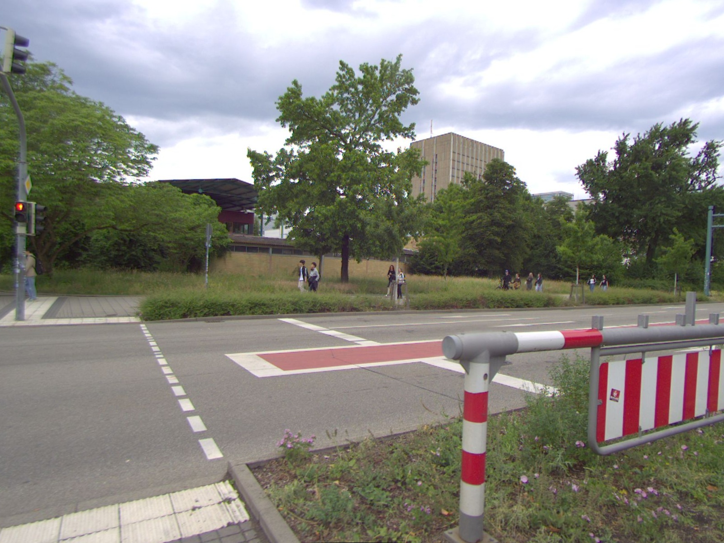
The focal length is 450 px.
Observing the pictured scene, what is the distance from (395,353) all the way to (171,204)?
55.5ft

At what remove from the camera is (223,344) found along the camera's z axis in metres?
9.26

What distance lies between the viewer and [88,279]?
19.5 metres

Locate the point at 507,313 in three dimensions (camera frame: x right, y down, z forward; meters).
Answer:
(5.96, 1.65, 18.33)

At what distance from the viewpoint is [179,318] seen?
13.6 metres

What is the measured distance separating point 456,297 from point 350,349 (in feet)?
41.1

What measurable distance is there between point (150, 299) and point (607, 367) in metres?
12.7

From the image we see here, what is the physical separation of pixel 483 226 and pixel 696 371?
35.9 m

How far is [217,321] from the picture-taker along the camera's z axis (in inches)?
519

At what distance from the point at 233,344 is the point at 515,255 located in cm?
3524

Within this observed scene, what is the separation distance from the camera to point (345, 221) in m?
24.2

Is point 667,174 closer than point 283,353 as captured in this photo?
No

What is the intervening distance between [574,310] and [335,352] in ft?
53.0

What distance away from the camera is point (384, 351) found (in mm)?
8909

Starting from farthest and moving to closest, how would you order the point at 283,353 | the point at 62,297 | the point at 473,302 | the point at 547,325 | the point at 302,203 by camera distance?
the point at 302,203 → the point at 473,302 → the point at 62,297 → the point at 547,325 → the point at 283,353

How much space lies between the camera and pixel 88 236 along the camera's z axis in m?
26.4

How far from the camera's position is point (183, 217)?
21.2m

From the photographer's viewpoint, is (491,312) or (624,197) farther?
(624,197)

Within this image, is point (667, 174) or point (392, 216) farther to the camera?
point (667, 174)

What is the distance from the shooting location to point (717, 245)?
59210 mm

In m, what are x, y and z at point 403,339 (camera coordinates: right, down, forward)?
(0.96, 1.53, 10.41)

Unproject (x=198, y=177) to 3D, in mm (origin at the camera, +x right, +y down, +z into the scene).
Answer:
(-17609, -9719, 48085)

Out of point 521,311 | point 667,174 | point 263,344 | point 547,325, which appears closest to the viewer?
point 263,344
